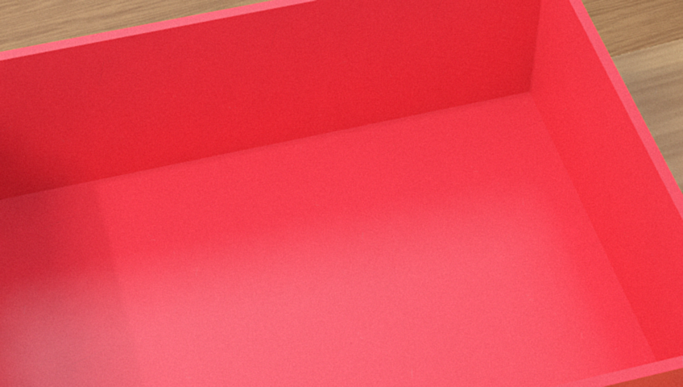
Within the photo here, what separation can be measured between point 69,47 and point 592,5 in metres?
1.371

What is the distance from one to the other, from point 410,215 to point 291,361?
0.085 m

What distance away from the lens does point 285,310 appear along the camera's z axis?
2.162ft

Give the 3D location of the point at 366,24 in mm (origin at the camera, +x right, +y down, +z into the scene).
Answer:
(10, -67, 674)

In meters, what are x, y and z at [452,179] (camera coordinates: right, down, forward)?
(0.046, -0.006, 0.701)

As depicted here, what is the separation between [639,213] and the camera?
62.9 cm

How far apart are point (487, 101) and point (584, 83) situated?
7.6cm

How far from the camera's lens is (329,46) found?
678 millimetres

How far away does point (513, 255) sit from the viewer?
0.676 metres

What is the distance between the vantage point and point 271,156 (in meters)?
0.709

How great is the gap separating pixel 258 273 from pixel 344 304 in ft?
0.120

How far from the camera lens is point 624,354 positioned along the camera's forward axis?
2.120 feet

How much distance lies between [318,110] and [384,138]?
0.104 feet

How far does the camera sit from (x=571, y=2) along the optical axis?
2.154 ft

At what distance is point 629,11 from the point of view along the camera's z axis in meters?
1.938

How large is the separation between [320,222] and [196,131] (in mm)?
63

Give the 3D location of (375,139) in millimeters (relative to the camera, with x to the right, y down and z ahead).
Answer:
(14, -23, 715)

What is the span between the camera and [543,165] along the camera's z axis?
0.706m
